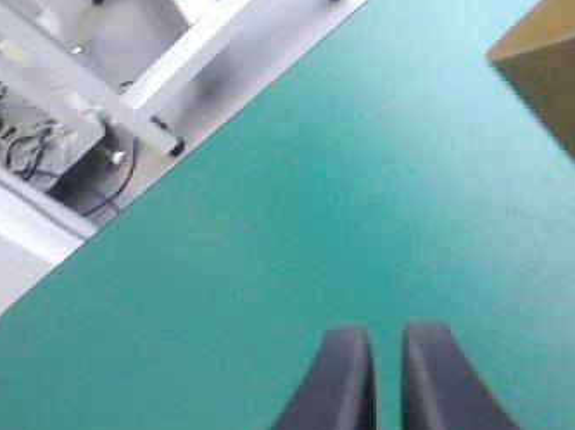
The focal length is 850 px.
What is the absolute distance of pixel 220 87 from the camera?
217.9cm

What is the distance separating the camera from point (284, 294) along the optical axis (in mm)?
591

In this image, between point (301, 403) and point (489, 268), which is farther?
point (489, 268)

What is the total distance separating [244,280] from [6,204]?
1.184m

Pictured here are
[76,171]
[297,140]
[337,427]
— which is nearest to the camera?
[337,427]

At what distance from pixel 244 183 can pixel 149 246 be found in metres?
0.095

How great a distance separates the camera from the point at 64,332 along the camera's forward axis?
71.2 cm

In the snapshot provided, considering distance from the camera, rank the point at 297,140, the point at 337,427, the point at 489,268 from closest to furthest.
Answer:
the point at 337,427 → the point at 489,268 → the point at 297,140

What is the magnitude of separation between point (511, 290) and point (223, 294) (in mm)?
225

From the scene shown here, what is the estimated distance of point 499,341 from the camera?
0.474 m

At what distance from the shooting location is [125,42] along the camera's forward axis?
2.518m

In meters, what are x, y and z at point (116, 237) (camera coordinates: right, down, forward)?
(-0.142, 0.018, 0.742)

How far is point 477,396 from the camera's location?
0.094 m

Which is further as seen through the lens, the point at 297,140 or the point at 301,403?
the point at 297,140

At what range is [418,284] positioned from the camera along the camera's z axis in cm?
52.9

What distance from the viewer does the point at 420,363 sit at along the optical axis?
0.103 metres

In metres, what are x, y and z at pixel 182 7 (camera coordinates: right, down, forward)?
(-0.268, -0.531, 2.195)

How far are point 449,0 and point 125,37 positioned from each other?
200.9 cm

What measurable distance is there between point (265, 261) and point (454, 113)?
0.172 metres

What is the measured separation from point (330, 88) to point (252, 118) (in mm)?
78

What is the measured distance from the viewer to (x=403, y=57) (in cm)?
65.0

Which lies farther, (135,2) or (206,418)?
(135,2)

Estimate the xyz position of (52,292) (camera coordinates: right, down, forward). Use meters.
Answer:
(-0.195, 0.064, 0.752)
